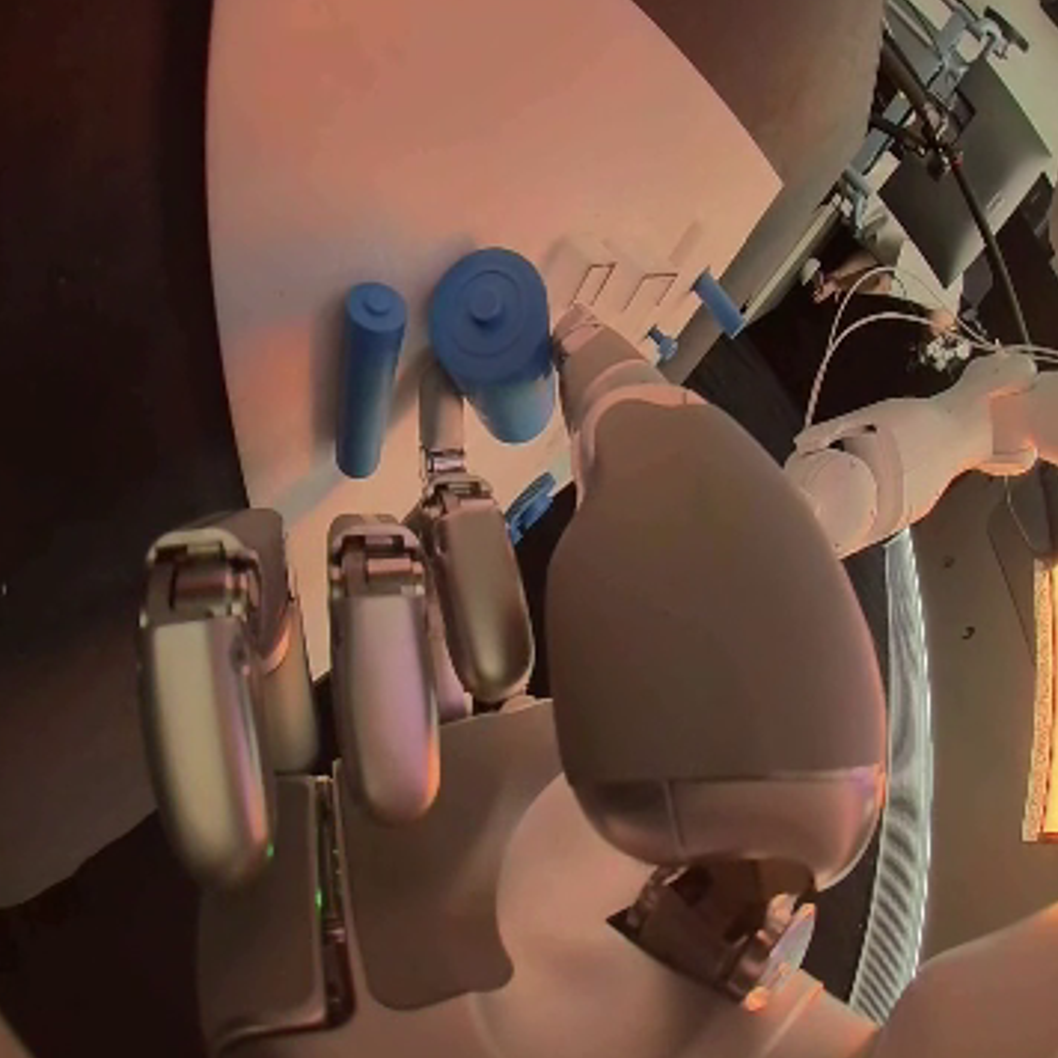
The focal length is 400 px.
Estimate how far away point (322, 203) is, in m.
0.063
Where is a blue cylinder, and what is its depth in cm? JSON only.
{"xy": [370, 372], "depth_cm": 8.6}
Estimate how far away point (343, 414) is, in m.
0.096
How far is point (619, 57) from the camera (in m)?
0.083
